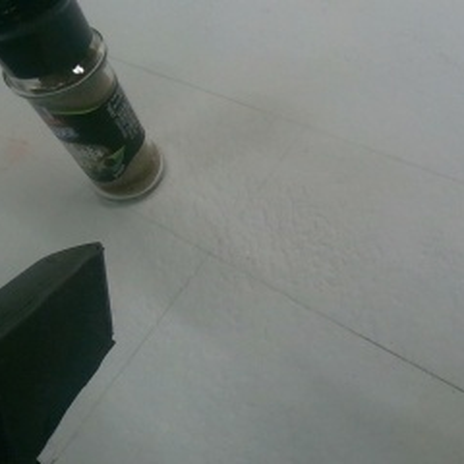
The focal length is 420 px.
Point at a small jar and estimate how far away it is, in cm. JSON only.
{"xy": [45, 45], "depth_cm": 14.8}
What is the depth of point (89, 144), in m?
0.186
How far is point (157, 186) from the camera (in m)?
0.230
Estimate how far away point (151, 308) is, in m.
0.193
